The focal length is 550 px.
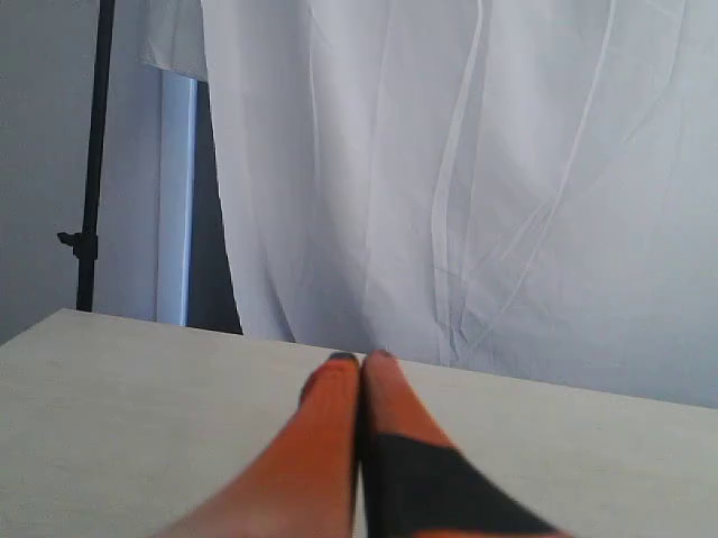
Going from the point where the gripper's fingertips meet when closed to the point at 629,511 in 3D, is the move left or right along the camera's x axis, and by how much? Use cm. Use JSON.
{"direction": "right", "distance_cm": 22.9}

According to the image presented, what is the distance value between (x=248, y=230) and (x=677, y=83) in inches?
23.22

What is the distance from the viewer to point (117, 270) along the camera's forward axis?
2.946 feet

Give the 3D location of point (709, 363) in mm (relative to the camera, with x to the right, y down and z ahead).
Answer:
(490, 167, 777)

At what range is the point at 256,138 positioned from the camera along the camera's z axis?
0.78 metres

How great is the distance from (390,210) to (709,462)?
458 millimetres

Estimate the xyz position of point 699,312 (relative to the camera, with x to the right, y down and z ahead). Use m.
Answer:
(0.464, 0.093, 0.756)

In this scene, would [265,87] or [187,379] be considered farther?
[265,87]

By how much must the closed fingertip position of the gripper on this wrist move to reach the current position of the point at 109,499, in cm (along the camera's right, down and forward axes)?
(-18.4, 15.6, 28.9)

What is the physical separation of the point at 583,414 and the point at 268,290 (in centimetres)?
45.8

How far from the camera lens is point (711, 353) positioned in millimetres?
772

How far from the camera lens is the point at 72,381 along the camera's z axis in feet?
1.80

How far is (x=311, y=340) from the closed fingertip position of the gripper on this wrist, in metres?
0.74

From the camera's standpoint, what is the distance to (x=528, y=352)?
31.60 inches

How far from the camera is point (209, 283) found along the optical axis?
973 mm

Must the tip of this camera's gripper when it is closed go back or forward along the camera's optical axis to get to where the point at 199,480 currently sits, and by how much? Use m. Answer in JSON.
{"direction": "forward", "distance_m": 0.319}

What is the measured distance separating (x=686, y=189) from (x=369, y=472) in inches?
29.80

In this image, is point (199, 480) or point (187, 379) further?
point (187, 379)

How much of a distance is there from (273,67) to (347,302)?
34.2 cm

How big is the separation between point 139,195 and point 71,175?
0.374 feet

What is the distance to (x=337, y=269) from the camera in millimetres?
797

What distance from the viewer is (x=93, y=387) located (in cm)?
54.6

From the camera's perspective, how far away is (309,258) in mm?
807

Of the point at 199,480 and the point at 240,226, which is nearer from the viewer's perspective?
the point at 199,480

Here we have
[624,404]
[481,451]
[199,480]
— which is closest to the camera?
[199,480]

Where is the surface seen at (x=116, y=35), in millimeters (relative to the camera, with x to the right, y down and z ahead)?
(-346, -299, 797)

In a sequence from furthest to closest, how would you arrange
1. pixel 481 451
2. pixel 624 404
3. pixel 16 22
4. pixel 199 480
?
pixel 16 22
pixel 624 404
pixel 481 451
pixel 199 480
